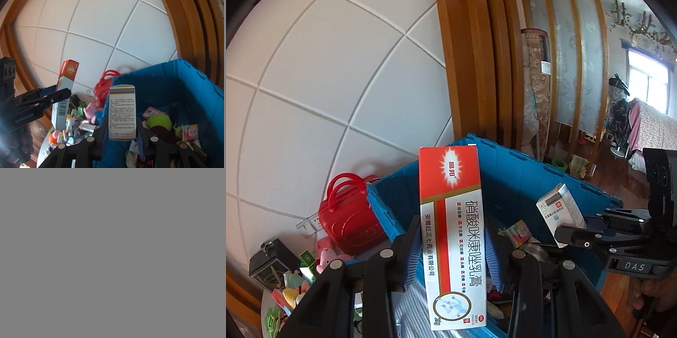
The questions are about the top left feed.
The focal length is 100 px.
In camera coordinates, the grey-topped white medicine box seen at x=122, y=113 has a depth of 11 cm.
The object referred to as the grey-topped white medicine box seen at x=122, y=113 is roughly 6 cm long.
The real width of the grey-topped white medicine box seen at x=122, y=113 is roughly 3 cm.
